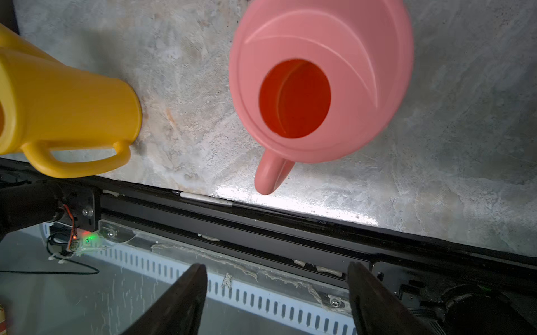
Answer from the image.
When shrinking the frame from the right edge only, which survives the crop longest, the yellow can @ (68, 108) or the pink can @ (321, 57)?
A) the yellow can
B) the pink can
-> A
If you extend the line from the pink can @ (321, 57) through the yellow can @ (68, 108) beyond the yellow can @ (68, 108), does it keep heading right or left horizontally?
A) right
B) left
-> B
Starting at the camera, which would the arm touch after the shorter straight move, the pink can @ (321, 57) or the yellow can @ (68, 108)?
A) the pink can
B) the yellow can
-> A
If the pink can @ (321, 57) and the yellow can @ (68, 108) swapped places, would the pink can @ (321, 57) end up farther from the camera than it is now?
A) no
B) yes
-> B
